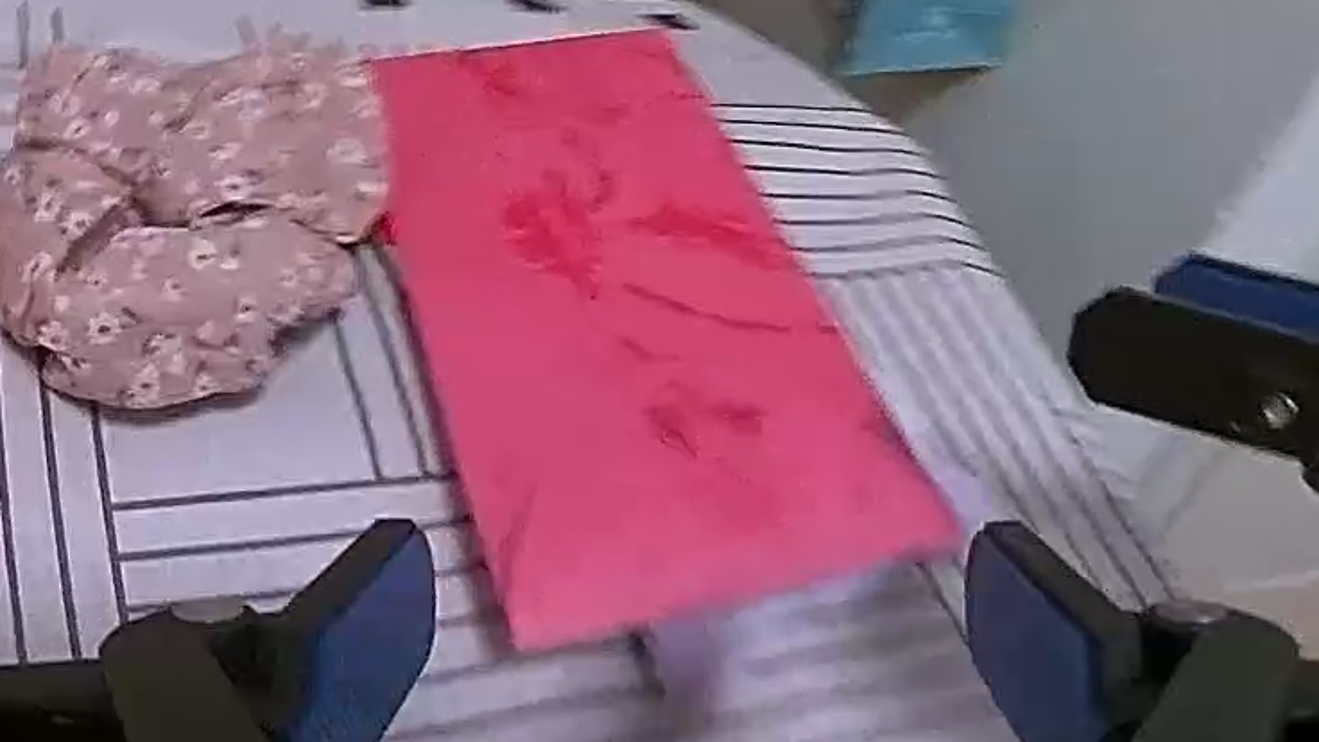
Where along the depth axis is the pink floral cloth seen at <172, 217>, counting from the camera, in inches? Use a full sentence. The pink floral cloth seen at <172, 217> lies at roughly 9.7 inches from the camera.
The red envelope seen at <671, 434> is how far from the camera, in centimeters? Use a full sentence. The red envelope seen at <671, 434> has a depth from the camera of 26.2 centimeters.
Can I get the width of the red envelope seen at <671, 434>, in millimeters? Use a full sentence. The breadth of the red envelope seen at <671, 434> is about 86 millimeters.
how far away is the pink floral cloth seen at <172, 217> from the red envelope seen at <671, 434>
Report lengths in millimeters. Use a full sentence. The 3D distance between the red envelope seen at <671, 434> and the pink floral cloth seen at <172, 217> comes to 107 millimeters.
